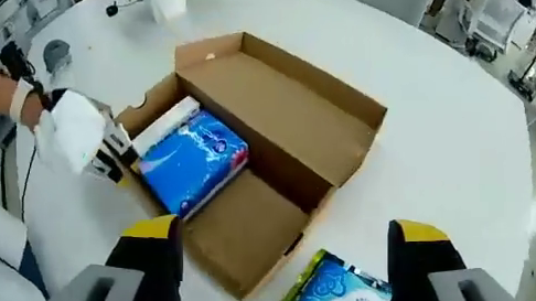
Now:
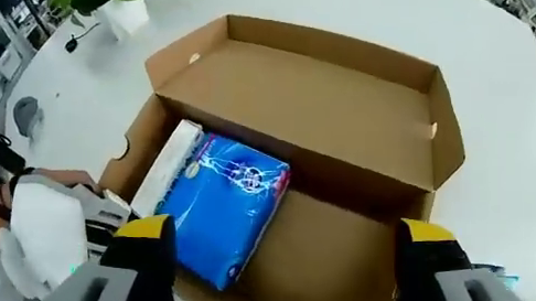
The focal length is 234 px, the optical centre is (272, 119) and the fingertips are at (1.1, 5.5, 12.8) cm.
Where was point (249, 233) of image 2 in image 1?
[205, 182]
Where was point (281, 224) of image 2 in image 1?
[232, 190]
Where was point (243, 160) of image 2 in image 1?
[218, 133]
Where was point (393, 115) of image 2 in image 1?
[336, 134]
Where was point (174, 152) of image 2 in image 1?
[175, 116]
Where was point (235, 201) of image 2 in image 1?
[202, 158]
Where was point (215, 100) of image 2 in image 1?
[215, 89]
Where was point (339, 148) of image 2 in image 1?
[286, 143]
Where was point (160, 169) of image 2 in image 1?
[161, 124]
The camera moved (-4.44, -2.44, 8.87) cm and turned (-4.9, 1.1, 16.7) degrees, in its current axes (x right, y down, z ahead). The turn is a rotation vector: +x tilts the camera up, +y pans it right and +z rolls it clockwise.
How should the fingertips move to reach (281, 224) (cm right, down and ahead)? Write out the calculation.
Match in image 1: (232, 190)
Lens distortion: small
Corrected for the turn = (232, 190) rotated by (4.9, -1.1, -16.7) degrees = (247, 178)
Parallax in y = 178 - 224 = -46 px
Pixels from centre = 178 - 119 = 59 px
Depth = (focal length * move down - pixels from centre * move ahead) / parallax = (234 * (-2.44) - 59 * 8.87) / (-46) = (-570.96 - 523.33) / (-46) = -1094.29 / (-46) = 23.8 cm
Right of the camera ≈ 1.0 cm
Down from the camera ≈ 11.5 cm
From the fingertips = (right, down, depth) - fingertips = (1.0, 11.5, 23.8) - (1.1, 5.5, 12.8) = (-0.1, 6.0, 11.0) cm
If I closed now, would that point be between the fingertips? no
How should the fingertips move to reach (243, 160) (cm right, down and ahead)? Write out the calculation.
Match in image 1: (218, 133)
Lens distortion: small
Corrected for the turn = (218, 133) rotated by (4.9, -1.1, -16.7) degrees = (217, 129)
Parallax in y = 129 - 160 = -31 px
Pixels from centre = 129 - 119 = 10 px
Depth = (focal length * move down - pixels from centre * move ahead) / parallax = (234 * (-2.44) - 10 * 8.87) / (-31) = (-570.96 - 88.7) / (-31) = -659.66 / (-31) = 21.3 cm
Right of the camera = (x - centre x) * depth / focal length = (243 - 272) * 21.3 / 234 = -2.6 cm
Down from the camera = (y - centre y) * depth / focal length = (160 - 119) * 21.3 / 234 = 3.7 cm
From the fingertips = (right, down, depth) - fingertips = (-2.6, 3.7, 21.3) - (1.1, 5.5, 12.8) = (-3.7, -1.8, 8.5) cm
If I closed now, would that point be between the fingertips? no
